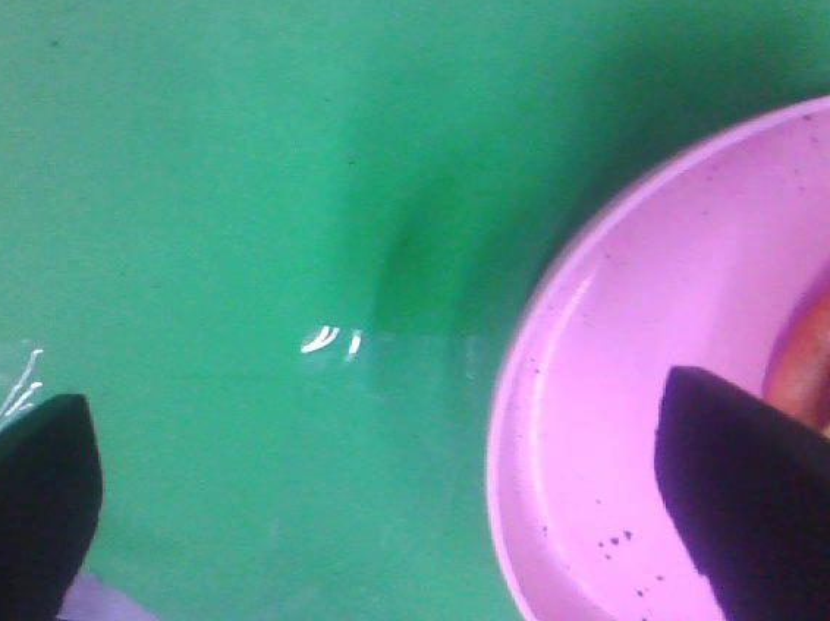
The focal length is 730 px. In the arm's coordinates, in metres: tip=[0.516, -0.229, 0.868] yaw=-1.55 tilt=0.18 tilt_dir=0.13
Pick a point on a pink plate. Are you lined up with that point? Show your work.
Pink plate: at (691, 273)
Going straight down, the gripper lands at: (360, 274)
Gap right in the image ≈ 0.099 m
Gap up in the image ≈ 0.004 m
Image right, in the arm's axes = (cos(yaw), sin(yaw)) = (cos(-1.55), sin(-1.55)) = (0.021, -1.000)
Image up, in the arm's axes = (-sin(yaw), cos(yaw)) = (1.000, 0.021)
Move = gap right * image right + gap up * image up = 0.099 * (0.021, -1.000) + 0.004 * (1.000, 0.021) = (0.006, -0.099) m
Goal = tip + move = (0.516, -0.229) + (0.006, -0.099) = (0.522, -0.328) m
Distance to move = sqrt(0.006^2 + (-0.099)^2) = 0.099 m
Lined up (within 0.02 m)? 0.099 >= 0.02, so no
